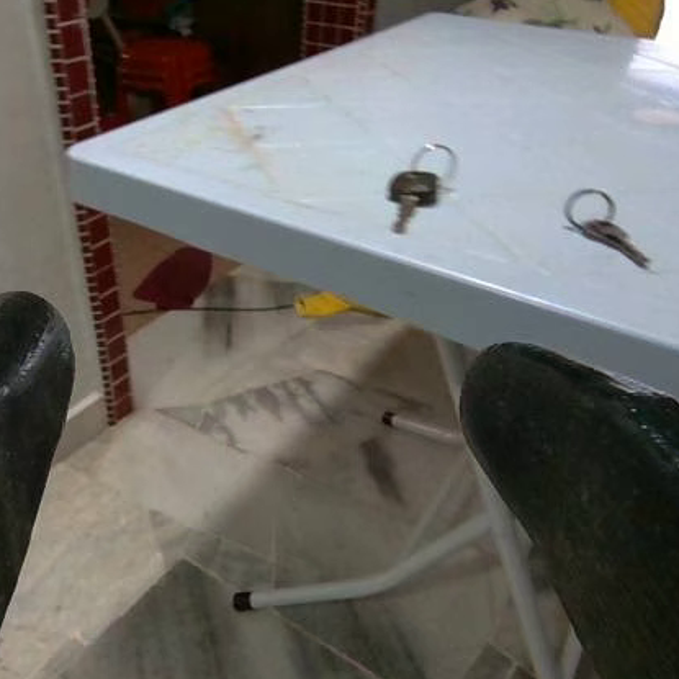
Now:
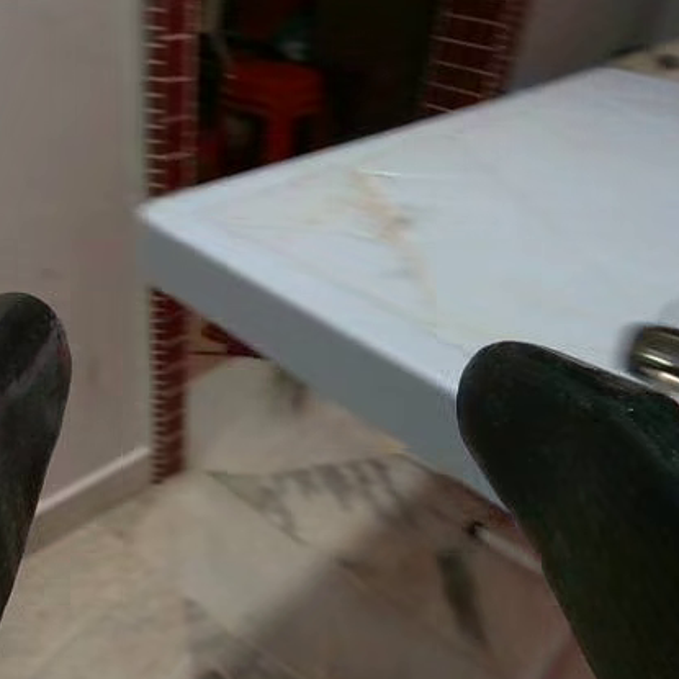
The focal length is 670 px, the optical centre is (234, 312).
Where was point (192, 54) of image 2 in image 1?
[84, 37]
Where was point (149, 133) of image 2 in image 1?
[58, 109]
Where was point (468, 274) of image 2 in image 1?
[300, 162]
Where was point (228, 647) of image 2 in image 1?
[192, 540]
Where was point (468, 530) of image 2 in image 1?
[384, 421]
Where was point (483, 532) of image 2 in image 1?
[395, 419]
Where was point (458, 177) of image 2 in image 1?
[301, 104]
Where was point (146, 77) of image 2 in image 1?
[49, 60]
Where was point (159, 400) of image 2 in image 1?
[101, 347]
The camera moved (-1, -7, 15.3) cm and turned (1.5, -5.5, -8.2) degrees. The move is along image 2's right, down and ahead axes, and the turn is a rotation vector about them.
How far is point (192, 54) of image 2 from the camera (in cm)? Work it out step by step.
In image 1: (84, 37)
Lens distortion: small
Without the rotation = (84, 37) rotated by (-1.5, 5.5, 8.2) degrees = (190, 47)
Disparity in y = 47 − 54 = -7 px, too small to triangulate
Estimated depth ≈ 83.5 cm
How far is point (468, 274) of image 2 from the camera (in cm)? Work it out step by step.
In image 1: (300, 162)
Lens distortion: small
Without the rotation = (300, 162) rotated by (-1.5, 5.5, 8.2) degrees = (385, 194)
Disparity in x = 385 − 468 = -83 px
Pixels from centre = 385 − 234 = 151 px
Depth = (focal length × move right − pixels from centre × move ahead) / disparity = (670 × (-1) − 151 × 15.3) / (-83) = (-670 − 2310.3) / (-83) = -2980.3 / (-83) = 35.9 cm
